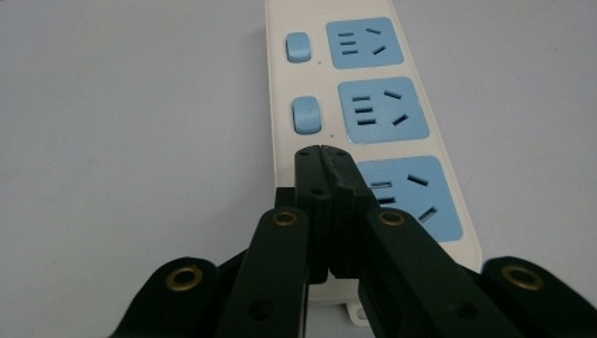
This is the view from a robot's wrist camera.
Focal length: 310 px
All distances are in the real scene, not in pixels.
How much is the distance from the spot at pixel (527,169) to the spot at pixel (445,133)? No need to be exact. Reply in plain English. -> The segment joining the spot at pixel (527,169) and the spot at pixel (445,133) has a length of 4 cm.
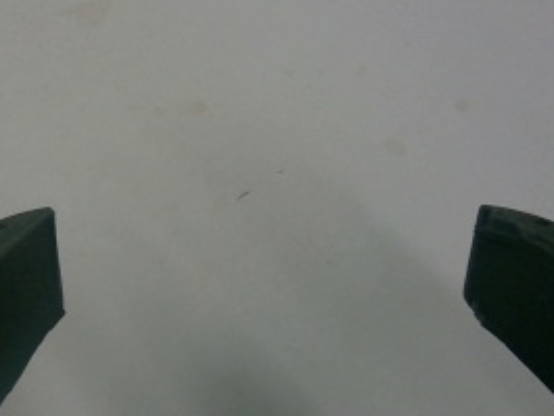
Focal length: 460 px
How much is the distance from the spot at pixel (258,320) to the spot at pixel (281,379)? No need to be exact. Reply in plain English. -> The segment joining the spot at pixel (258,320) and the spot at pixel (281,379) has a length of 2 cm.
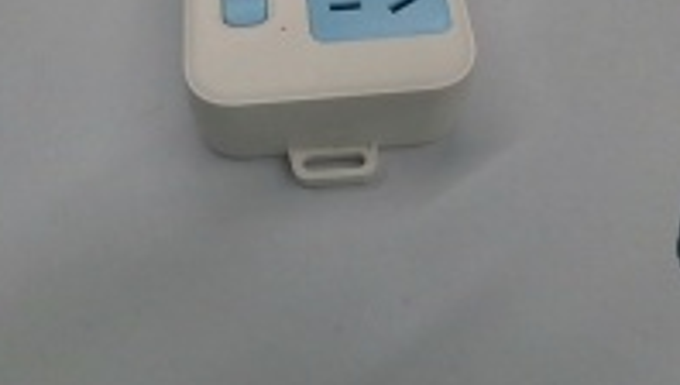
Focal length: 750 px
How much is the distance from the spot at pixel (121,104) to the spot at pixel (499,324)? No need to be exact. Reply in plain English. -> The segment joining the spot at pixel (121,104) and the spot at pixel (499,324) has a length of 11 cm.
